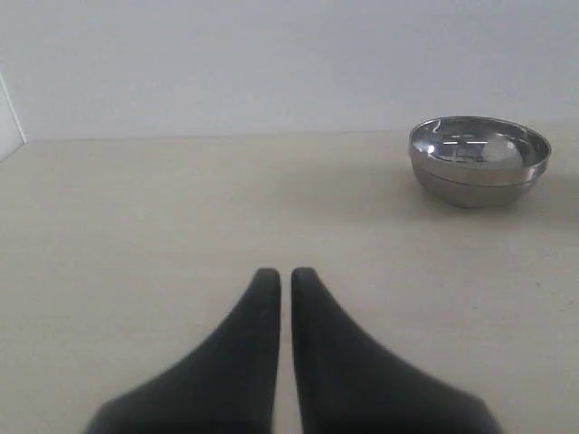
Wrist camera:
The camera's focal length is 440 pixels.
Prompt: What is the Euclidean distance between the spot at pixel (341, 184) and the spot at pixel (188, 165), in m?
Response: 0.210 metres.

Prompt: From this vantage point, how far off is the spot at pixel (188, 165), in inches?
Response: 23.7 inches.

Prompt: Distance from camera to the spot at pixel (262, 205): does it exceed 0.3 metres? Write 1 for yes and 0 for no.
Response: 1

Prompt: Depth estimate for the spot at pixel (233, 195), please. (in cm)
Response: 53.2 centimetres.

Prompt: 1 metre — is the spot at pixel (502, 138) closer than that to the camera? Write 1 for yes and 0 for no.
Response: 1

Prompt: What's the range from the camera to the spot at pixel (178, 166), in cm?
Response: 59.9 centimetres.

